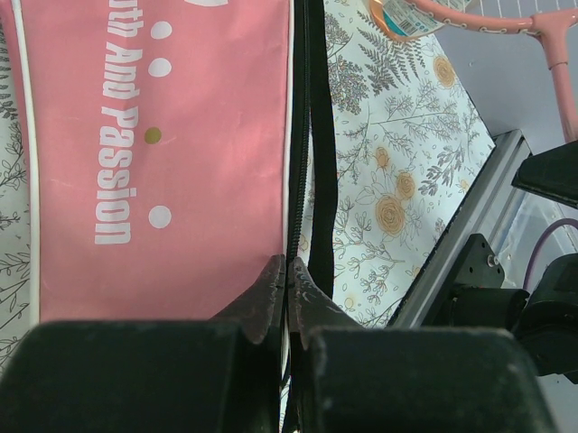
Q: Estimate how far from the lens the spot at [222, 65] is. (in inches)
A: From the viewpoint of this photo, the spot at [222, 65] is 7.0 inches away.
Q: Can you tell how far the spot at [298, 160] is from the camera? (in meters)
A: The spot at [298, 160] is at a depth of 0.176 meters.
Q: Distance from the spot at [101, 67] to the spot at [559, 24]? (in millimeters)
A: distance from the spot at [559, 24] to the spot at [101, 67] is roughly 238 millimeters
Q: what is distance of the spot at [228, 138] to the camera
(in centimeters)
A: The distance between the lens and the spot at [228, 138] is 16.8 centimeters.
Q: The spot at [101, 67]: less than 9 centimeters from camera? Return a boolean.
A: False
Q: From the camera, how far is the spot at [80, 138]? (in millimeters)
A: The camera sees the spot at [80, 138] at a depth of 158 millimeters.
